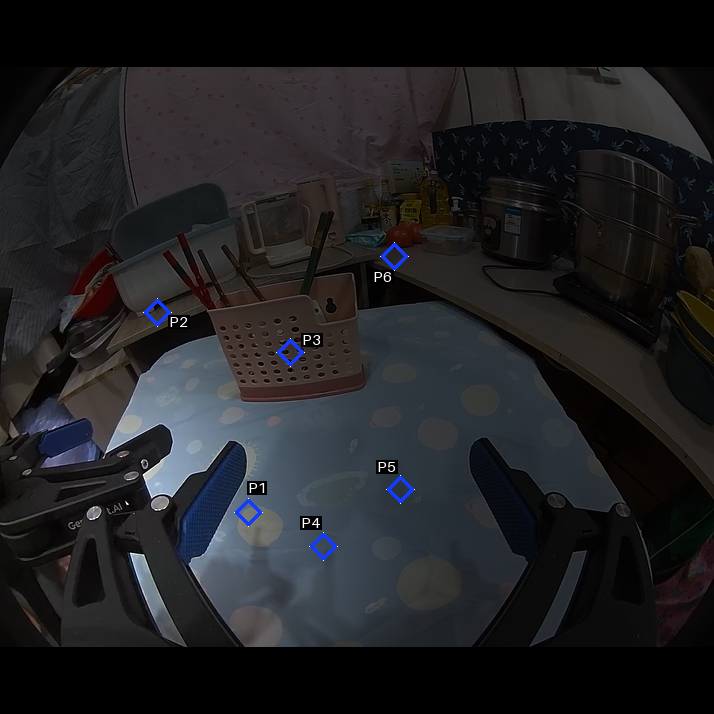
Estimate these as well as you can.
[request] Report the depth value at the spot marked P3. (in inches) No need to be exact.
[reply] 13 in
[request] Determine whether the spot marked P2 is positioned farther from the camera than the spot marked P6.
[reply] no
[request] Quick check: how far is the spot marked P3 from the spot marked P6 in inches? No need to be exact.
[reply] 23 in
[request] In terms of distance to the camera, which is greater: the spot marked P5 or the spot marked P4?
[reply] the spot marked P5
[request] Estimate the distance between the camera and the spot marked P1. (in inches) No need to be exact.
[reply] 9 in
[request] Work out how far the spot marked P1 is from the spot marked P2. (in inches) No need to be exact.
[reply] 26 in
